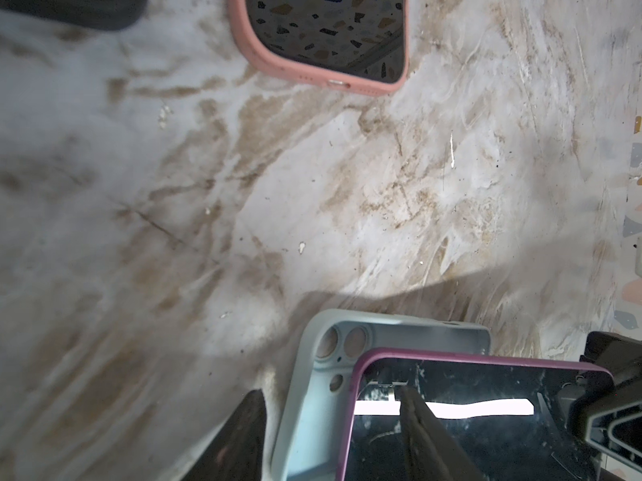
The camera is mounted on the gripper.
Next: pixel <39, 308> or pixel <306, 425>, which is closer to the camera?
pixel <39, 308>
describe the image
A gripper holds a dark phone-like slab with a purple rim over a pale blue-grey phone case on a marbled surface, with a pink-rimmed phone farther back.
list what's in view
A pink-rimmed phone, a purple-rimmed phone-like slab, a pale blue-grey phone case, part of a black object, gripper fingers and a marbled surface.
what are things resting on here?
a white and brown marbled surface
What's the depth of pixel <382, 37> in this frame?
112mm
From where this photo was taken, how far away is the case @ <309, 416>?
116mm
